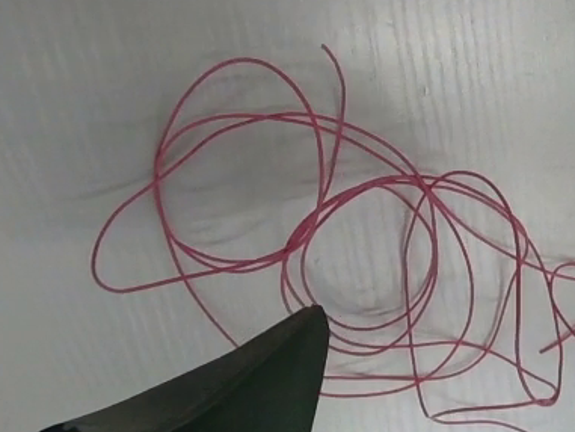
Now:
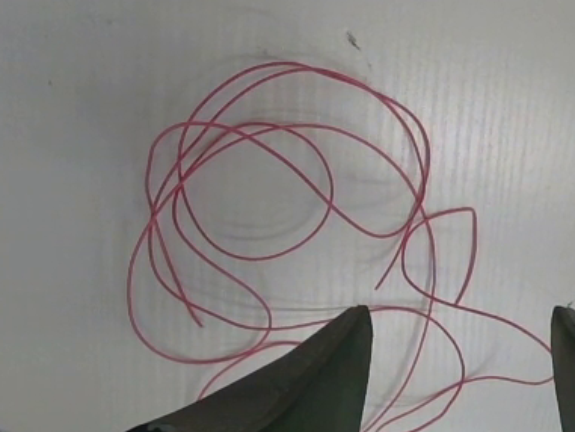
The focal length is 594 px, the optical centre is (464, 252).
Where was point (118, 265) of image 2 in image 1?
out of view
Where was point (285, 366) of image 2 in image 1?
on the gripper
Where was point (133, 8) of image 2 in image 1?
out of view
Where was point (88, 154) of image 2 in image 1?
out of view
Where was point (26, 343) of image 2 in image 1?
out of view
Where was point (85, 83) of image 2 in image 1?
out of view
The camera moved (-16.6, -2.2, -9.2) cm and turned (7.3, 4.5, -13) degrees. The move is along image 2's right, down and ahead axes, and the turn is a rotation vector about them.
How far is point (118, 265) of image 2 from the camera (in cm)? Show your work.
Match in image 1: out of view, so can't triangulate
Depth ≈ 22.6 cm
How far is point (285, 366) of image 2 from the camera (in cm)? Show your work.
Match in image 1: it moves with the camera, so can't triangulate
Depth ≈ 10.3 cm
